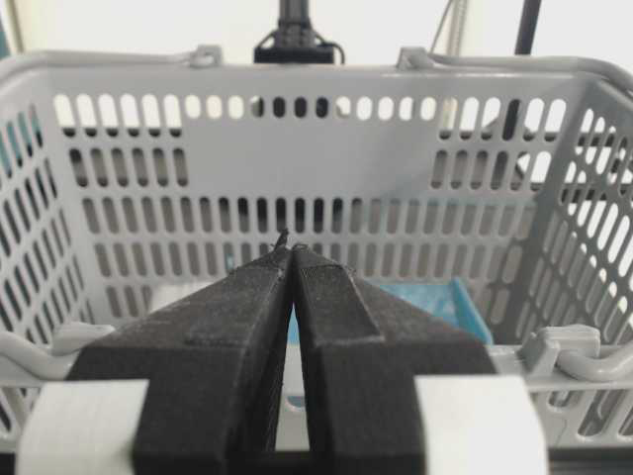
[request] How far does pixel (128, 75) sit from pixel (397, 151), in mm? Roughly is fine. Format: JSON
[reply] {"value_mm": 203}
[request] Less than 500 mm from the camera: is that where pixel (128, 75) is? Format: JSON
[reply] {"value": true}
[request] What's the distance from my viewpoint to pixel (458, 194), in mm? Roughly is fine. Format: JSON
[reply] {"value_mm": 510}
[request] What is the Euclidean distance between pixel (367, 128) and pixel (458, 194), in mm? Roughly is fine. Format: JSON
[reply] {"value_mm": 100}
[request] Distance from camera: which is greater, pixel (86, 89) or pixel (347, 194)? Format: JSON
[reply] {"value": "pixel (347, 194)"}
[request] In this picture, how far from the camera is pixel (397, 151), in mm? Roughly is fine. Format: JSON
[reply] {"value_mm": 481}
[request] At what distance from the camera does pixel (367, 128) appear, in mm? Roughly is fine. Format: JSON
[reply] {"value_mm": 469}
[request] How far away does pixel (377, 151) sit from the point where this was shot, in mm? Roughly is fine. Format: JSON
[reply] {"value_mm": 480}
